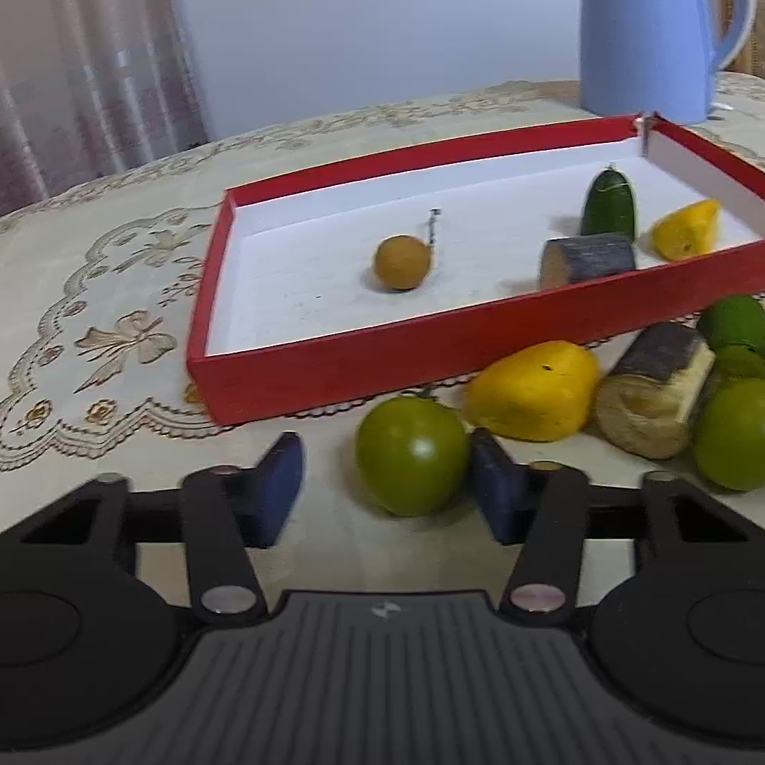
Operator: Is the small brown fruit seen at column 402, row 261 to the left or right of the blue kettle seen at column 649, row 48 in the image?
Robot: Left.
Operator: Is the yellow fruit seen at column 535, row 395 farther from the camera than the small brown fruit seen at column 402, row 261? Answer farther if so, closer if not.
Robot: Closer.
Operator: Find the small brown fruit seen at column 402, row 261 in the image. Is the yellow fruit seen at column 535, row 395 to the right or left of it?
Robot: Right.
